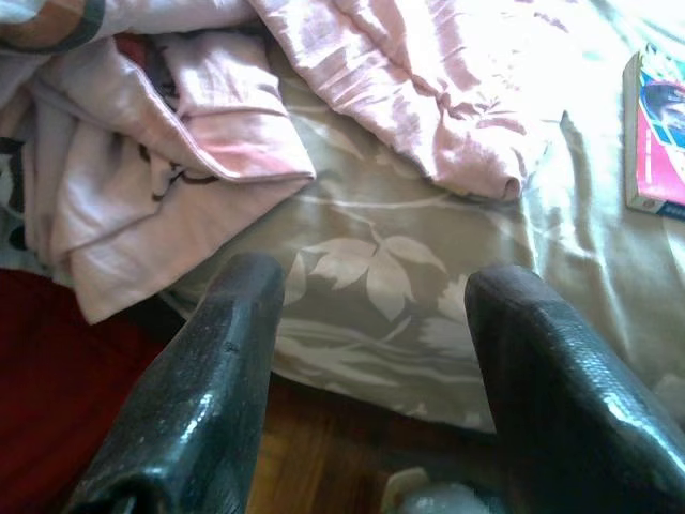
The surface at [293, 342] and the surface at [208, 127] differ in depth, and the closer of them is the surface at [208, 127].
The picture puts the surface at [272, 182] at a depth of 0.268 m.
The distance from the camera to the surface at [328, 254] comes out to 0.284 m.
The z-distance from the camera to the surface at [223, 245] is 0.281 m.
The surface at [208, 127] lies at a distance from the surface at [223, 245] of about 0.073 m.
